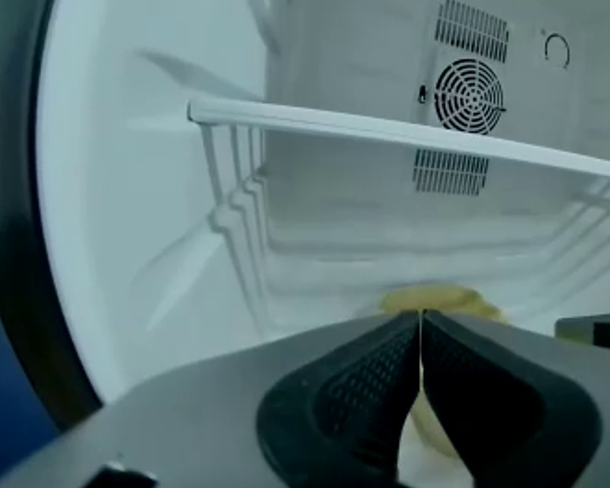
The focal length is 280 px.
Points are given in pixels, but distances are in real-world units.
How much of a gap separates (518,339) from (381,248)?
211mm

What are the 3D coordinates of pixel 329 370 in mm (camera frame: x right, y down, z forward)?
(5, 34, 76)

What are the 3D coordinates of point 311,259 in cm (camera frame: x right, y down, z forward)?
(0.6, 1.5, 28.3)

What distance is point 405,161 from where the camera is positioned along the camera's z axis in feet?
0.800

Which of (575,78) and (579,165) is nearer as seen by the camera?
(579,165)

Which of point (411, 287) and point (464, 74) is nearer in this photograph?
point (464, 74)

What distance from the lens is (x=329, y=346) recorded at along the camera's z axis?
9.1 centimetres

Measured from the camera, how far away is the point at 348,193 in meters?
0.257

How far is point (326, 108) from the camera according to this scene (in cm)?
22.5

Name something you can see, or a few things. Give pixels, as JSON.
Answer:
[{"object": "yellow container", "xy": [448, 300]}]

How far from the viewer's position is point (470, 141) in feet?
0.243

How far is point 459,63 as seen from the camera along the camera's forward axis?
19.5 centimetres

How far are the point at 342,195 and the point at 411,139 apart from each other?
185 mm

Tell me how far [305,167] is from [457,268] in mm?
207

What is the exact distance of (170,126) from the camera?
63 millimetres

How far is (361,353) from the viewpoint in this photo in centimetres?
8.4

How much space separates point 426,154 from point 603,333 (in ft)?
0.685

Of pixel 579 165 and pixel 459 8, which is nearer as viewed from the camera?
pixel 579 165
